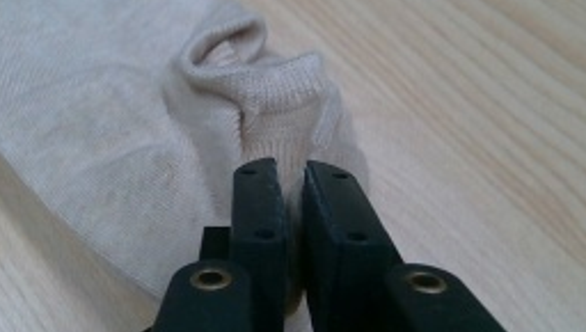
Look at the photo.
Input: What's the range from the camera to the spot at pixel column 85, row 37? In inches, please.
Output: 5.8 in
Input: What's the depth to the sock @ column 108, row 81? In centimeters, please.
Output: 13.4 cm
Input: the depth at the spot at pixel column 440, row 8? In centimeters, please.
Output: 19.3 cm
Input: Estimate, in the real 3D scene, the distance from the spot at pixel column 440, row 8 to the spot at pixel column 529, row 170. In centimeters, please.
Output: 7.1 cm
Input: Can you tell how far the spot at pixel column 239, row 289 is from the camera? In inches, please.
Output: 2.7 in
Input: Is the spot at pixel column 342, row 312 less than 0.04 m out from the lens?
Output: no
